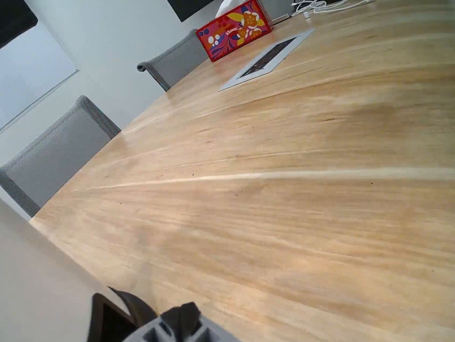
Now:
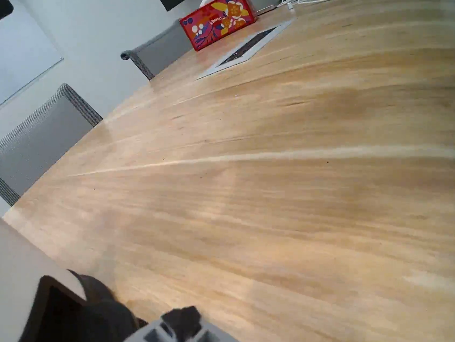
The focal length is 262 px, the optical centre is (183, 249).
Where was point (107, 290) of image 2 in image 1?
[151, 311]
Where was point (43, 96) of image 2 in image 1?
[59, 108]
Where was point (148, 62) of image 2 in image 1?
[164, 73]
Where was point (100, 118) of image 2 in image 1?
[118, 130]
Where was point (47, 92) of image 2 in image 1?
[65, 104]
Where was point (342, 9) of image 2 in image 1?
[361, 19]
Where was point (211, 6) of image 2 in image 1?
[227, 16]
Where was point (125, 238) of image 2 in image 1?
[160, 256]
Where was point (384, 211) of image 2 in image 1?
[435, 237]
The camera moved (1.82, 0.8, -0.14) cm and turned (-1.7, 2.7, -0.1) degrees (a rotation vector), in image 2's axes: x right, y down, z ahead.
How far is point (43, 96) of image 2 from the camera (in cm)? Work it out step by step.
Match in image 1: (59, 108)
Lens distortion: too large to triangulate
Depth by eye ≈ 216.6 cm
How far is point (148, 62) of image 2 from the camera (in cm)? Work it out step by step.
Match in image 1: (164, 73)
Lens distortion: too large to triangulate
Depth by eye ≈ 100.7 cm
